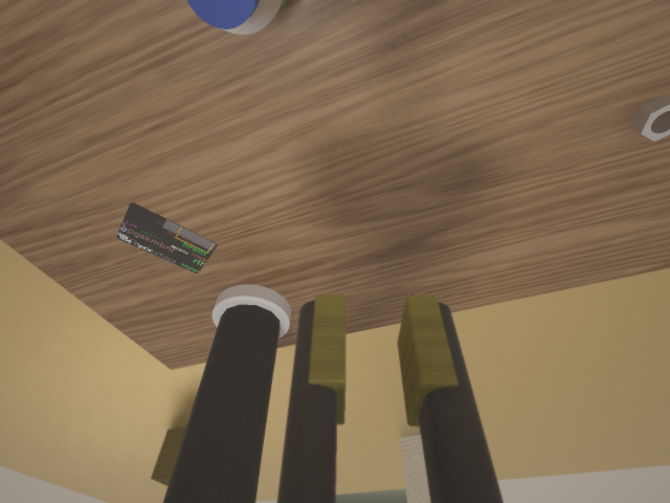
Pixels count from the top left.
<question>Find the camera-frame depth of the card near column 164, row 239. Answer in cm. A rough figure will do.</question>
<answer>around 35 cm</answer>
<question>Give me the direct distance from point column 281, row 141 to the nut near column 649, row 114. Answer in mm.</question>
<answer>around 270 mm</answer>
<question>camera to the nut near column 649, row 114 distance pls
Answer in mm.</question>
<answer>around 253 mm</answer>
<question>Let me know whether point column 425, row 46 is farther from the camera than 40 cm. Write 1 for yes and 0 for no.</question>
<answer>0</answer>
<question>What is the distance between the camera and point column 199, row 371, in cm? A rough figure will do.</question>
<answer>around 225 cm</answer>
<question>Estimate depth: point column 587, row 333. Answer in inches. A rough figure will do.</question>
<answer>around 76 in</answer>
